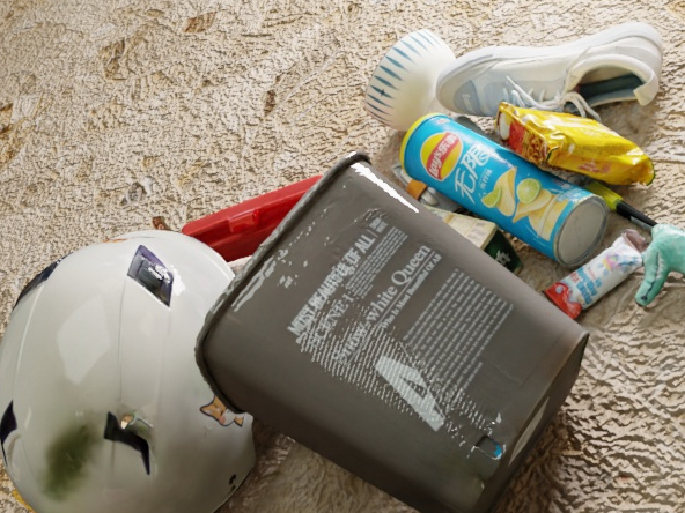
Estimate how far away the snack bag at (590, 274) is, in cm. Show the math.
Edges: (555, 305), (644, 238)
Real size parallel to the image plane ~ 9.5 cm
Apparent size = sqrt((644 - 555)**2 + (305 - 238)**2) = 111 px
Focal length ~ 1060 px
Distance = focal length * real size / apparent size = 1060 * 9.5 / 111 = 90.7 cm
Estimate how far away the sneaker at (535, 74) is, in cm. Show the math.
Edges: (436, 79), (662, 62)
Real size parallel to the image plane ~ 23.1 cm
Apparent size = sqrt((662 - 436)**2 + (79 - 62)**2) = 227 px
Distance = focal length * real size / apparent size = 1060 * 23.1 / 227 = 107.9 cm
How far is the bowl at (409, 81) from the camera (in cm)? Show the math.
Edges: (438, 36), (388, 127)
Real size parallel to the image plane ~ 11.5 cm
Apparent size = sqrt((438 - 388)**2 + (127 - 36)**2) = 104 px
Distance = focal length * real size / apparent size = 1060 * 11.5 / 104 = 117.2 cm
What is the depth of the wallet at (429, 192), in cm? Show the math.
Edges: (462, 115), (429, 205)
Real size parallel to the image plane ~ 9.9 cm
Apparent size = sqrt((462 - 429)**2 + (205 - 115)**2) = 96 px
Distance = focal length * real size / apparent size = 1060 * 9.9 / 96 = 109.3 cm
